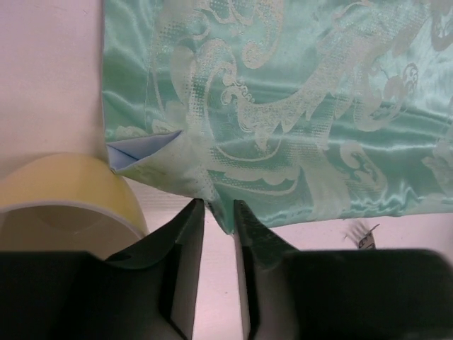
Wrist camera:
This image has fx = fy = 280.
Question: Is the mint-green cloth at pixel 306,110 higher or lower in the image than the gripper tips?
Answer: The mint-green cloth at pixel 306,110 is higher in the image.

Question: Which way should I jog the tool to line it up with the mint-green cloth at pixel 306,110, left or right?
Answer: Right, no doubt.

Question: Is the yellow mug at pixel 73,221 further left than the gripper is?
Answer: yes

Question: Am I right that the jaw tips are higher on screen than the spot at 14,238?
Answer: Yes.

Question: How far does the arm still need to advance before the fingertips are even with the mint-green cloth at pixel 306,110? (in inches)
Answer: 4.3 in in the pointing direction.

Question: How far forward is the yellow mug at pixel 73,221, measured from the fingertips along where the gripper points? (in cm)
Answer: That'd be 1.6 cm.

